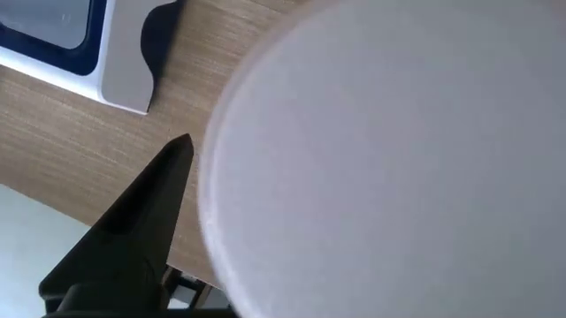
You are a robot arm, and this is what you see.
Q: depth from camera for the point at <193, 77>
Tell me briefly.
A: 21 centimeters from the camera.
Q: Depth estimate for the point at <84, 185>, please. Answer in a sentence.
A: The camera is 23 centimeters from the point at <84, 185>.
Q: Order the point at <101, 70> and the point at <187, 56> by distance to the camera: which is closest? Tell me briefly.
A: the point at <101, 70>
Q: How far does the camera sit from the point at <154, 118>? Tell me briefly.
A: 21 centimeters, roughly.
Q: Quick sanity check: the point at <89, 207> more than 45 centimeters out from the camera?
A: No
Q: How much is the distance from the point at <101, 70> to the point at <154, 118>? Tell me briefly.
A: Around 6 centimeters.
